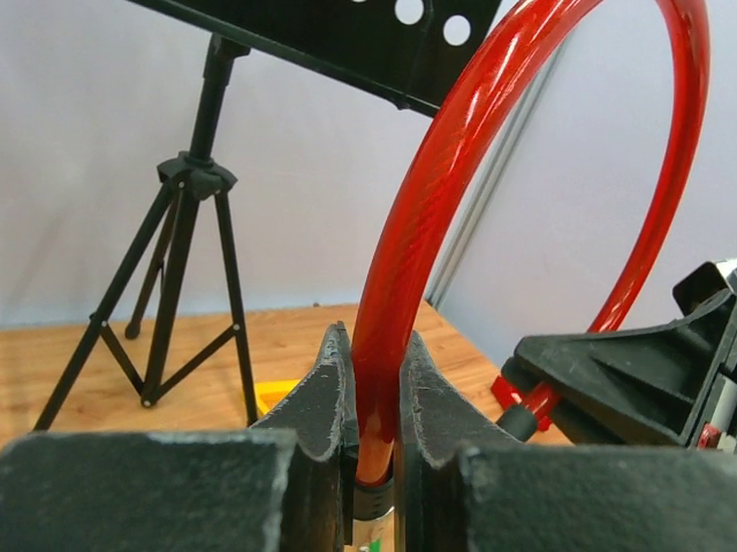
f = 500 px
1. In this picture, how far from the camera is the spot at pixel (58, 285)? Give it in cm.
~64.7 cm
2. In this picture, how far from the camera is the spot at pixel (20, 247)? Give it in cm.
~59.9 cm
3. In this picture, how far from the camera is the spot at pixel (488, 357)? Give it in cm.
~102.3 cm
